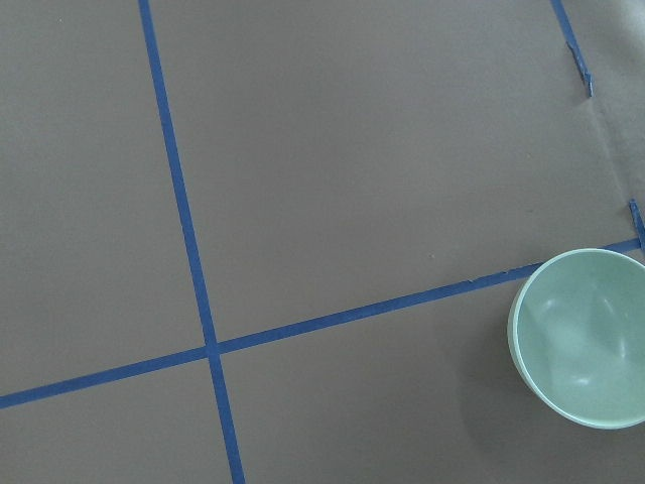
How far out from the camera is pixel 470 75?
1.483 feet

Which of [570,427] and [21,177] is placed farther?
[21,177]

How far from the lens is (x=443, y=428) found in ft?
1.30

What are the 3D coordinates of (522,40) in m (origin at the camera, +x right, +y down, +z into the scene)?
(0.196, -0.200, 0.460)

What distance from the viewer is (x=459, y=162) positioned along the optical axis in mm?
436

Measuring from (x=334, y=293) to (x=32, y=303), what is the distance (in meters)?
0.26

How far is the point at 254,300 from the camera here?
41.0 centimetres

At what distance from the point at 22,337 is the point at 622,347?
513 mm

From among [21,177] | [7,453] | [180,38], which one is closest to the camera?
[7,453]

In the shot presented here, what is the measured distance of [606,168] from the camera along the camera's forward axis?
1.438ft

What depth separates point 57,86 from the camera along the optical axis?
0.44 meters

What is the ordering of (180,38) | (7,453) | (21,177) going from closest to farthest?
(7,453)
(21,177)
(180,38)

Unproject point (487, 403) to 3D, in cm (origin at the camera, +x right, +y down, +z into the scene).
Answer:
(14.0, 13.6, 39.9)

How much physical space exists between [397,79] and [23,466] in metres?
0.47

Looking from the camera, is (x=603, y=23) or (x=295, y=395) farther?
(x=603, y=23)

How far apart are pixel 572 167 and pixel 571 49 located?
0.401ft

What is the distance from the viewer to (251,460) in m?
0.39

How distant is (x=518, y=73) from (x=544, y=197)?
0.410ft

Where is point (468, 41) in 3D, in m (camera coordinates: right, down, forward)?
(0.142, -0.198, 0.458)

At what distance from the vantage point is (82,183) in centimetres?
42.5

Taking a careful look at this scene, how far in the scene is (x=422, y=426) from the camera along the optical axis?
39.5 centimetres

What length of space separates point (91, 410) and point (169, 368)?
0.07 metres
